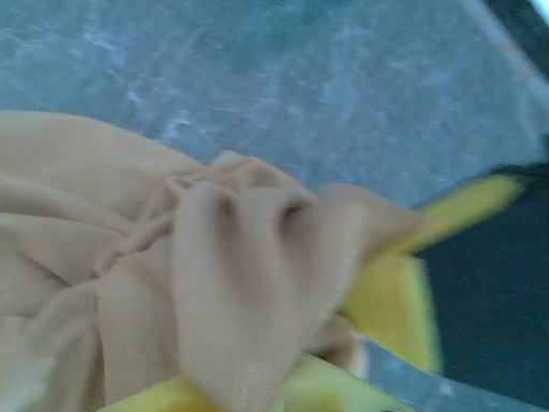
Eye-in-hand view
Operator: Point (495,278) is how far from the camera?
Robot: around 107 millimeters
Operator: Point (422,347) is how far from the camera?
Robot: around 120 millimeters
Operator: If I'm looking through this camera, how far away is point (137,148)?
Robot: around 219 millimeters
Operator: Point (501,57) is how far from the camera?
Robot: around 460 millimeters
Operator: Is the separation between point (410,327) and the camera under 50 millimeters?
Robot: no
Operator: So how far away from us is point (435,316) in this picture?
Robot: around 116 millimeters
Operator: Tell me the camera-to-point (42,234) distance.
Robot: around 173 millimeters
